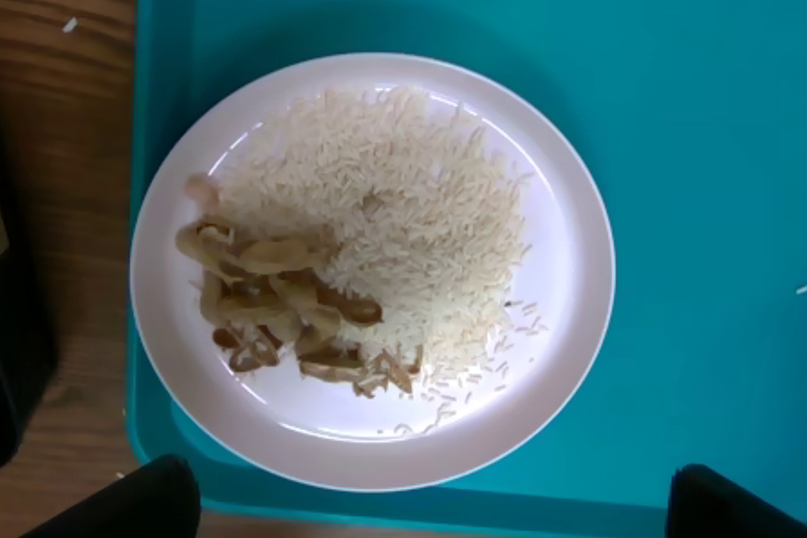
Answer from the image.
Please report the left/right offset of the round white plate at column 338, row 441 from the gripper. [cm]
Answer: left by 4.4
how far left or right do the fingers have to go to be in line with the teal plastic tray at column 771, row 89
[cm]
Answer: right by 13.2
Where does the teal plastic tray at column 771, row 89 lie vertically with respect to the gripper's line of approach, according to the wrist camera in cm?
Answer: up by 3.9
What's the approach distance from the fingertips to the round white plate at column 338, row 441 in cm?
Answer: 13.8
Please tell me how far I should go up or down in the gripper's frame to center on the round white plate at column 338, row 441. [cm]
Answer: down by 11.3
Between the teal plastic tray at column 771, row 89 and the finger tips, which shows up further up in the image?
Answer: The teal plastic tray at column 771, row 89
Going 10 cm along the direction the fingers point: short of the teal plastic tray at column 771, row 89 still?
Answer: Yes
